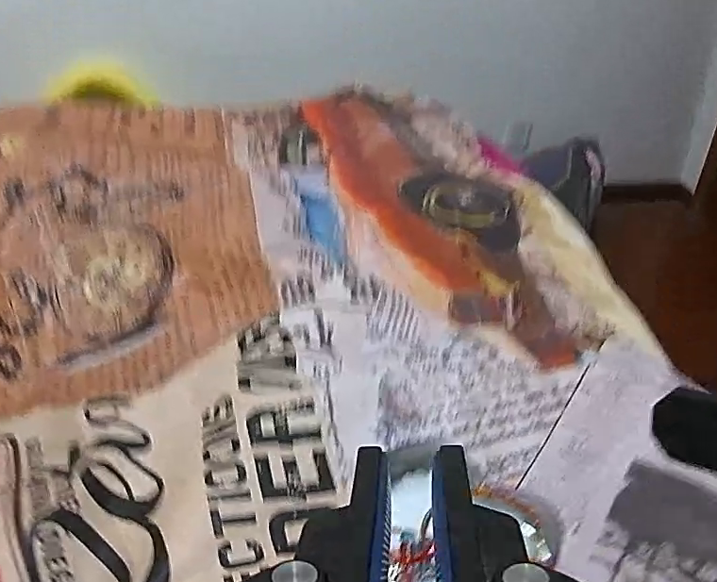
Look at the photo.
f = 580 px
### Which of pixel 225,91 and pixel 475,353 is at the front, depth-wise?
Pixel 475,353.

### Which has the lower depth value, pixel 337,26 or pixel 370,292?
Pixel 370,292.

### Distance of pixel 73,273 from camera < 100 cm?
Yes.

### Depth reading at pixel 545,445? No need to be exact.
32 cm.

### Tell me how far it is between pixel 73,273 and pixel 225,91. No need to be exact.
96 cm.

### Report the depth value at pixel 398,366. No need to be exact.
37 cm.

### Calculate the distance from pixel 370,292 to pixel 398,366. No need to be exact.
14 cm.

